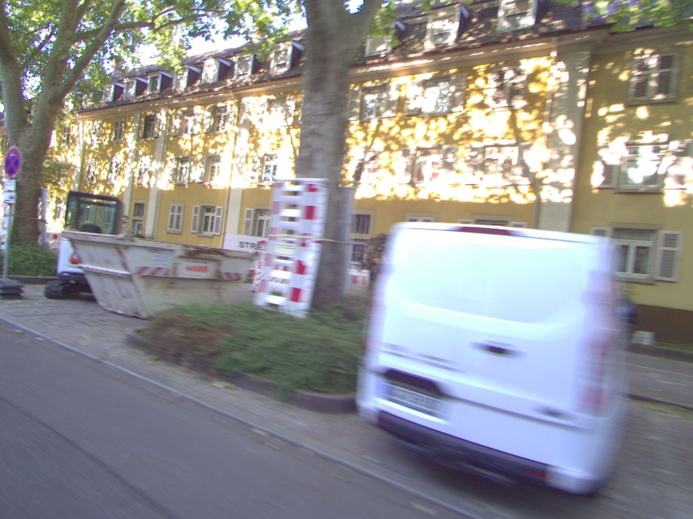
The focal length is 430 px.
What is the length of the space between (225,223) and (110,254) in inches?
668

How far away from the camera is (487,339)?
291 centimetres

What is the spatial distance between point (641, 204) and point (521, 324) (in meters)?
14.5

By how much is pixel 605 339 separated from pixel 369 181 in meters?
17.3

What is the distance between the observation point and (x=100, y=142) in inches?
1291

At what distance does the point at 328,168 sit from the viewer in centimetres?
652

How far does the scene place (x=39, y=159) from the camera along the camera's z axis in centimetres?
1286

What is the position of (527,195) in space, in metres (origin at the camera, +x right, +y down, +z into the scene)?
(6.73, -2.30, 15.72)

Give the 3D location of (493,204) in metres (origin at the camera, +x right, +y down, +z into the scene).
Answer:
(5.70, -2.04, 16.36)

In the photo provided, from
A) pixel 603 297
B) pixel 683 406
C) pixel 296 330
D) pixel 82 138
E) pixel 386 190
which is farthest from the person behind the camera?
pixel 82 138

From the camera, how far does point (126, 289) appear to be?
8.07 m

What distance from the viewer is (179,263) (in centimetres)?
864

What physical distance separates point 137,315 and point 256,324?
3795mm

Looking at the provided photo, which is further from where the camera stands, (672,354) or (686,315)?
(686,315)

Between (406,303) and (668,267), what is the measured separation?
14314 millimetres

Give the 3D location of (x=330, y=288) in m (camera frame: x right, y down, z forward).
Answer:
(-0.25, 0.43, 6.58)

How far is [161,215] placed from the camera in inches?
1104

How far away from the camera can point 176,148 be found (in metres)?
27.8

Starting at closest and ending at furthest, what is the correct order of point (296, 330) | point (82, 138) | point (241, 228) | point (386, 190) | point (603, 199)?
point (296, 330) → point (603, 199) → point (386, 190) → point (241, 228) → point (82, 138)

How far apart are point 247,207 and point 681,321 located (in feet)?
65.2

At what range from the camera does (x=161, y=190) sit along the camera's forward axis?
92.6 feet

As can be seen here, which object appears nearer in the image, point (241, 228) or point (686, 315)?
point (686, 315)

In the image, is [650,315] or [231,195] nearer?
[650,315]
